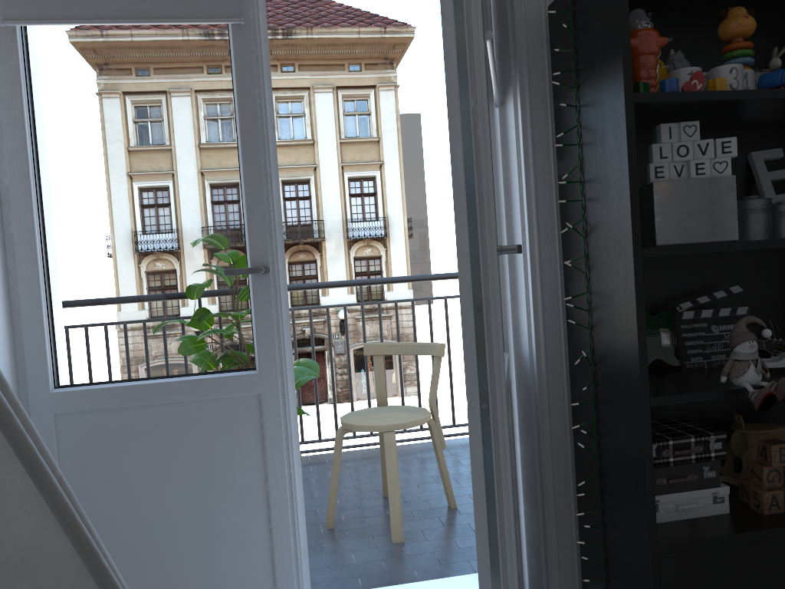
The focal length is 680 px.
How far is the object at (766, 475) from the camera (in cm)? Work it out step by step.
Edge pixels: (750, 475), (783, 475)
Physical span: about 7.5 cm
Apparent span = 783 - 750 = 33 px
Distance = focal length * physical span / apparent span = 680 * 7.5 / 33 = 154.5 cm
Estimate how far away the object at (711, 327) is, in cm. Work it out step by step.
Edge pixels: (719, 290), (719, 367)
Physical span: about 18.9 cm
Apparent span = 367 - 290 = 77 px
Distance = focal length * physical span / apparent span = 680 * 18.9 / 77 = 166.9 cm
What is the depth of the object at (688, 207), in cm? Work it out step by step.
Edge pixels: (640, 214), (737, 207)
Physical span: about 21.0 cm
Apparent span = sqrt((737 - 640)^2 + (214 - 207)^2) = 97 px
Distance = focal length * physical span / apparent span = 680 * 21.0 / 97 = 147.2 cm
